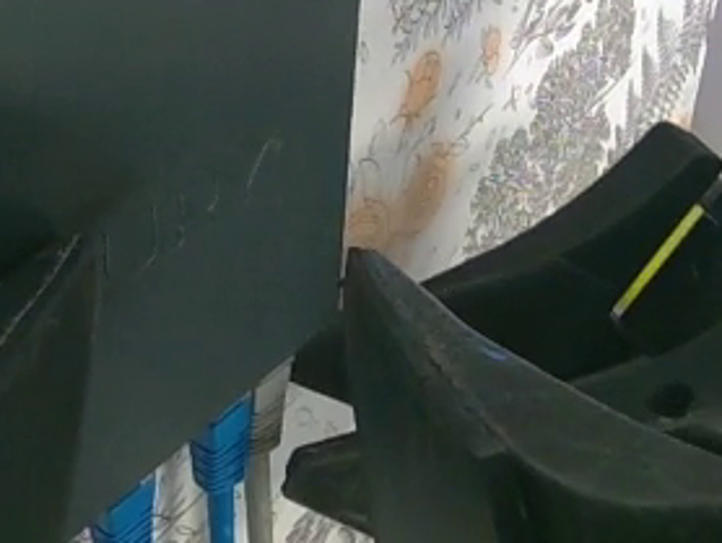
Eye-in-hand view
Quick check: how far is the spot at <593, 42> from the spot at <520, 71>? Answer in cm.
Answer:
Approx. 7.1 cm.
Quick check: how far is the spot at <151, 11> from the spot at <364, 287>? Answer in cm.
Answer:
Approx. 5.1 cm.
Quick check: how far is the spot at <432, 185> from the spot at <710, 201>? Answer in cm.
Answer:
Approx. 8.3 cm.
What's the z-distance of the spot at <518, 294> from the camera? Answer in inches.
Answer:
Approx. 10.5 in.
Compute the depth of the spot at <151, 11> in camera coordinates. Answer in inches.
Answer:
Approx. 5.6 in.
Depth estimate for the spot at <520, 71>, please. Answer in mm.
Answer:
Approx. 348 mm.
